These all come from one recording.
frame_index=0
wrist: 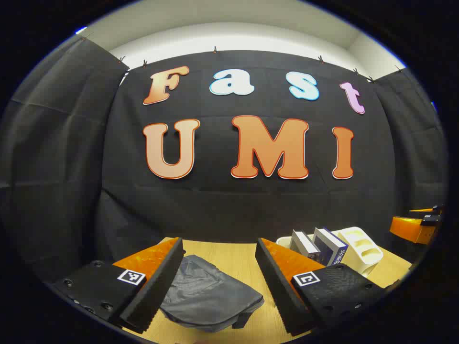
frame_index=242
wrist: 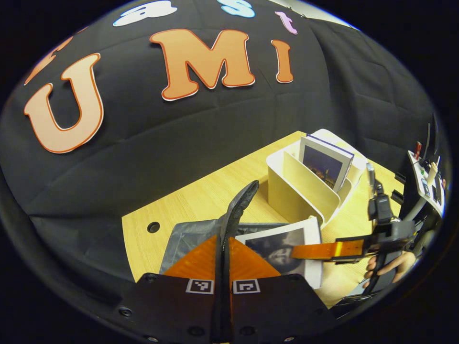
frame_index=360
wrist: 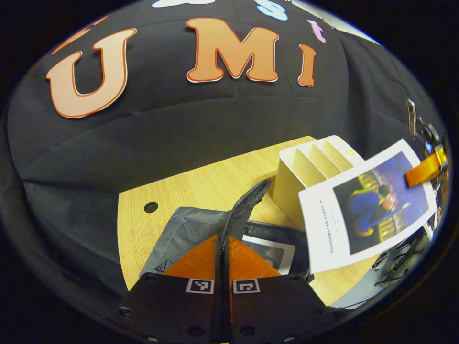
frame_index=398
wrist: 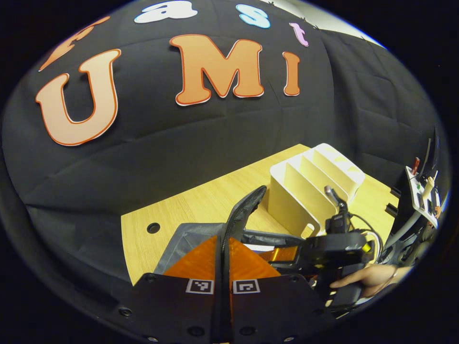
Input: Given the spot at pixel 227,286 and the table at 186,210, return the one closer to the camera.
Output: the spot at pixel 227,286
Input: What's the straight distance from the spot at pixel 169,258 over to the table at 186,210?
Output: approx. 25.7 cm
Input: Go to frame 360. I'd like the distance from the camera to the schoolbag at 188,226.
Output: approx. 37.6 cm
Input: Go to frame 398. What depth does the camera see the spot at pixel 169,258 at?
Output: approx. 33.5 cm
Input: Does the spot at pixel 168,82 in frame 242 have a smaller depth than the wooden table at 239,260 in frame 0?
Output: yes
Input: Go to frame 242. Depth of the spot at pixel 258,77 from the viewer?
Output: approx. 53.3 cm
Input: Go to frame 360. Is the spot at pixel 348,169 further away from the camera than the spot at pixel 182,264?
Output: yes
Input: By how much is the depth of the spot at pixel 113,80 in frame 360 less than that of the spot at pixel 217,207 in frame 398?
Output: 32.9 cm
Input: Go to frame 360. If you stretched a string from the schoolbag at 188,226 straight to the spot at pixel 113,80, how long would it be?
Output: approx. 51.5 cm
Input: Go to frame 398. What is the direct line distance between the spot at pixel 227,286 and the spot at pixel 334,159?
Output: approx. 61.6 cm
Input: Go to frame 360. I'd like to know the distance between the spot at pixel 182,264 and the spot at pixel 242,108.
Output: approx. 59.4 cm
